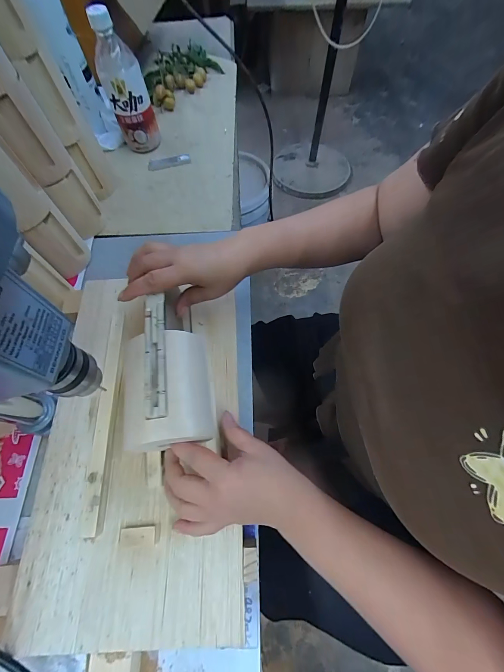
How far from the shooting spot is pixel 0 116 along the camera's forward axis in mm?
314

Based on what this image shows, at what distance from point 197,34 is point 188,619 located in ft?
3.357

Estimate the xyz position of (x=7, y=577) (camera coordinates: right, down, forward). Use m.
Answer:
(-0.232, 0.228, 0.272)

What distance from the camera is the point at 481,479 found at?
0.145 metres

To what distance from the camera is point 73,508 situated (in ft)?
0.948

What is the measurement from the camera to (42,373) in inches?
5.83

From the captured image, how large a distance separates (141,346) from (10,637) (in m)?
0.276

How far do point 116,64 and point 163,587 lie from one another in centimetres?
70.0

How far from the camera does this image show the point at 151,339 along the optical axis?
26.9 cm

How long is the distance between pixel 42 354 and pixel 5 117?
0.346 meters

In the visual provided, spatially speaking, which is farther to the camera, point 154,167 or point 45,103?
point 154,167

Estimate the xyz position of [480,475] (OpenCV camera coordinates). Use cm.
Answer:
(11.6, 7.1, 14.6)

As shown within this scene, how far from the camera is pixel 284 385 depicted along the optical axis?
488 millimetres

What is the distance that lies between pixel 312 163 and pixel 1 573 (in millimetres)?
1718

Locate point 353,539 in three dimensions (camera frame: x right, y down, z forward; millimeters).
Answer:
(78, 156, 220)

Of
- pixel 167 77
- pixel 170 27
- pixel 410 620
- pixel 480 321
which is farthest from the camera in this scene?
pixel 170 27

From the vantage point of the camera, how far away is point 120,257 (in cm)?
48.4

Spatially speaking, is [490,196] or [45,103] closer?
[490,196]

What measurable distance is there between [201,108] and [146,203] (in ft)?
0.870

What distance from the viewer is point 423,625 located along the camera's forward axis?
0.200 meters

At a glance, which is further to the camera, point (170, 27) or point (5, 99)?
point (170, 27)

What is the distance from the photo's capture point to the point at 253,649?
262mm

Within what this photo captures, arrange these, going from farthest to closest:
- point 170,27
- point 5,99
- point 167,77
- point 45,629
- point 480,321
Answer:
point 170,27, point 167,77, point 5,99, point 45,629, point 480,321
